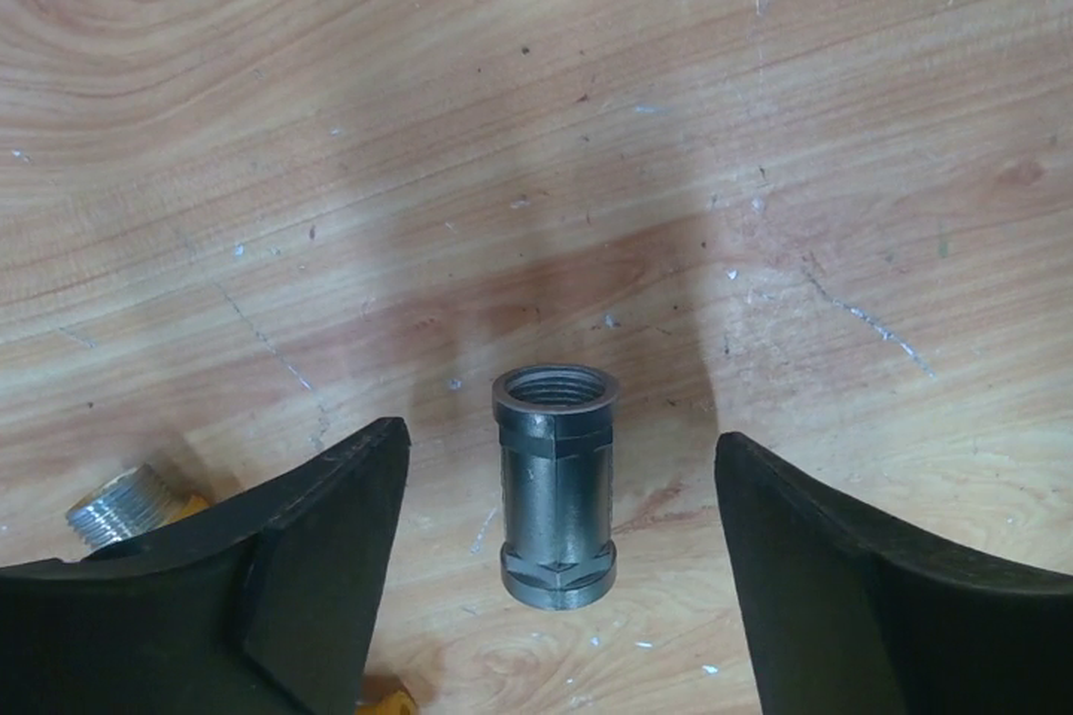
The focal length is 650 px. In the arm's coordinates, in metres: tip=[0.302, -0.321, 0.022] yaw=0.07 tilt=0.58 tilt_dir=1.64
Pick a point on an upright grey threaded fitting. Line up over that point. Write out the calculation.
Upright grey threaded fitting: pixel (556, 492)
Going straight down, the gripper lands at: (559, 443)
Error right in the image ≈ -0.001 m
Error up in the image ≈ 0.000 m
Image right, in the arm's axes = (cos(yaw), sin(yaw)) = (cos(0.07), sin(0.07)) = (0.998, 0.070)
Image up, in the arm's axes = (-sin(yaw), cos(yaw)) = (-0.070, 0.998)
Move = error right × image right + error up × image up = -0.001 × (0.998, 0.070) + 0.000 × (-0.070, 0.998) = (-0.001, 0.000) m
Goal = tip + move = (0.302, -0.321) + (-0.001, 0.000) = (0.301, -0.321) m
Distance to move = √((-0.001)² + 0.000²) = 0.001 m
Lined up before moving (within 0.02 m)? 0.001 < 0.02, so yes
